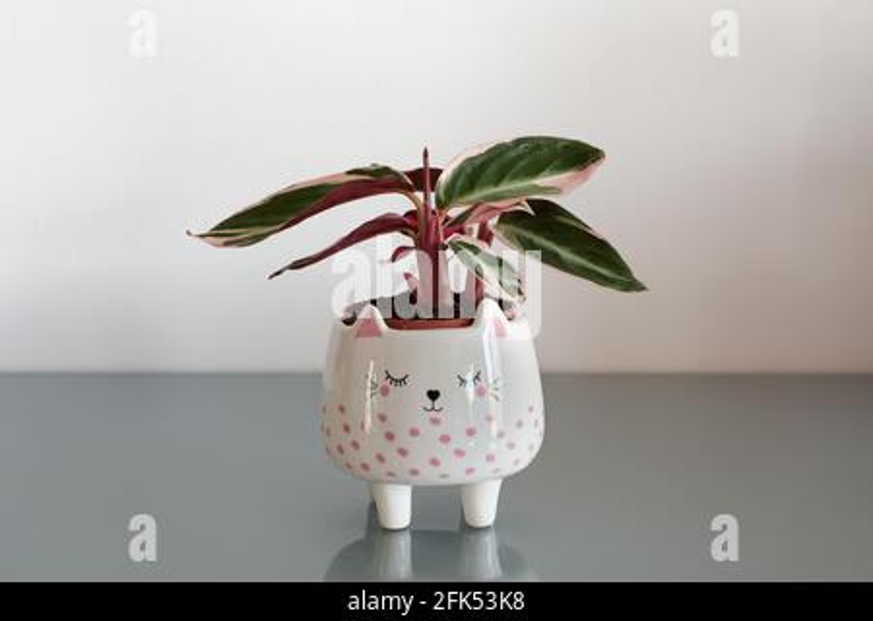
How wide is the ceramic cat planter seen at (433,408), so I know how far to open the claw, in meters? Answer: 0.119
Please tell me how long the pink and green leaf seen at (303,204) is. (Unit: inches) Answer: 4.6
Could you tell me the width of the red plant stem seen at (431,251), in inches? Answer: 0.4
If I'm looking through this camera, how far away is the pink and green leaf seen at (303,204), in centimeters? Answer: 86.5
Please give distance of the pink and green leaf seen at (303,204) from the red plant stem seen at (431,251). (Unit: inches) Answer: 3.1
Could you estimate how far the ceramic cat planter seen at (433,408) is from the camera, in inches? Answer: 33.9
